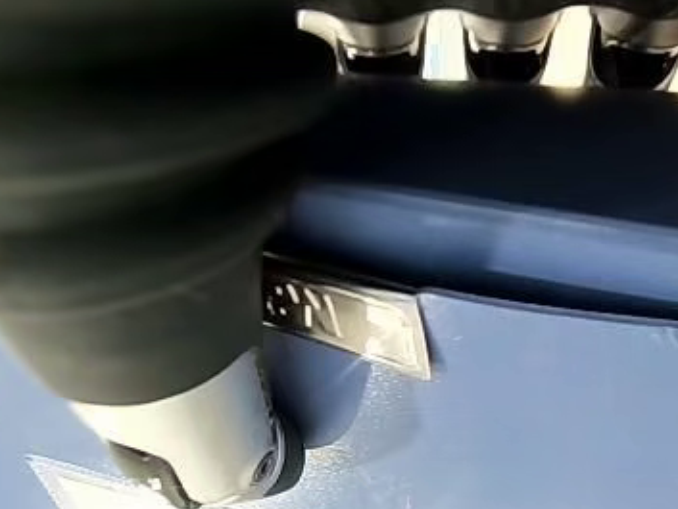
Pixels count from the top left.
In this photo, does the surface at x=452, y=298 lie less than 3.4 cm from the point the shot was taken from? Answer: no
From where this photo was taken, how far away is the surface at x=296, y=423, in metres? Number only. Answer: 0.114
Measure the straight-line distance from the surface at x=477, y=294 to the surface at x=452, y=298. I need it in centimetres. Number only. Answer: 0.4
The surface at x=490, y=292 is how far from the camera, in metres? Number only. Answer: 0.086
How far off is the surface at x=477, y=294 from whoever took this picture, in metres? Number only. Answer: 0.087
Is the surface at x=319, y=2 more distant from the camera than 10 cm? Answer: no
